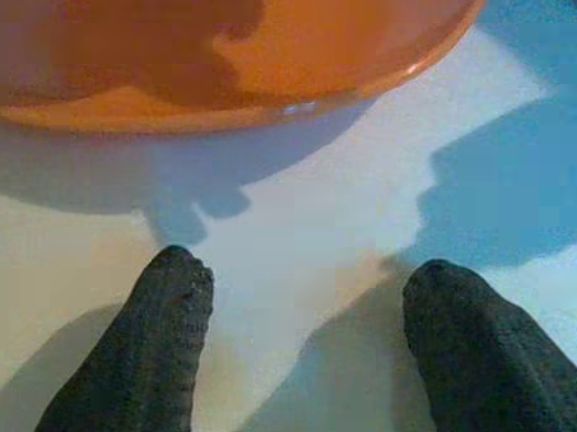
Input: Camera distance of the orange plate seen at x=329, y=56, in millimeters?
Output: Approximately 147 millimeters.
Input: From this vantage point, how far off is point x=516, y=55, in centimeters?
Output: Approximately 16.7 centimeters.
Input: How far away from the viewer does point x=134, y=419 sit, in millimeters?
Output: Approximately 59 millimeters.
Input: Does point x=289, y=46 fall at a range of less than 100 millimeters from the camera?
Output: Nope.
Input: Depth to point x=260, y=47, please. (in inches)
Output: Approximately 6.0 inches.
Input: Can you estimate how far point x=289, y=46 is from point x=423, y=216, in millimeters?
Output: Approximately 63 millimeters.
